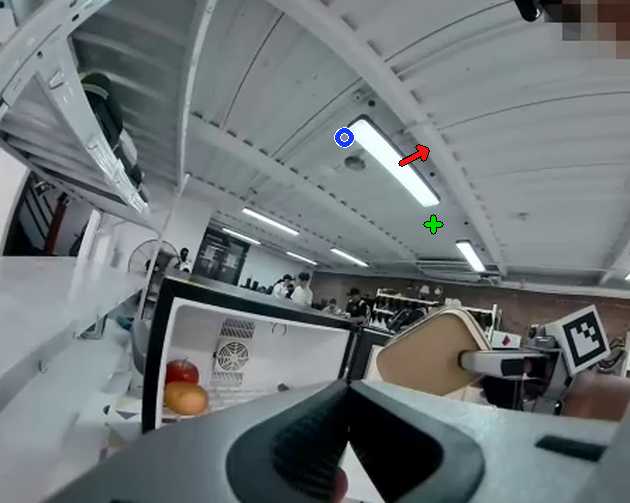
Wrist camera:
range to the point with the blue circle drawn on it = 2.1 m
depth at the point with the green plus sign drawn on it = 3.1 m
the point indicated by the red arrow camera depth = 1.6 m
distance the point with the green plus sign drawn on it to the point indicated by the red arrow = 1.8 m
